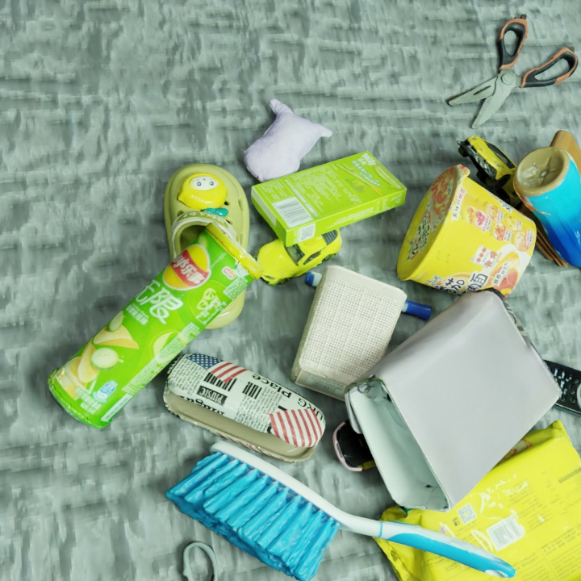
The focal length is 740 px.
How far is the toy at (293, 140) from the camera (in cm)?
86.1
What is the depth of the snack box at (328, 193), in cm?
83.4
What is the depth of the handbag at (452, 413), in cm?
73.1
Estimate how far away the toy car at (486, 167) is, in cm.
85.8
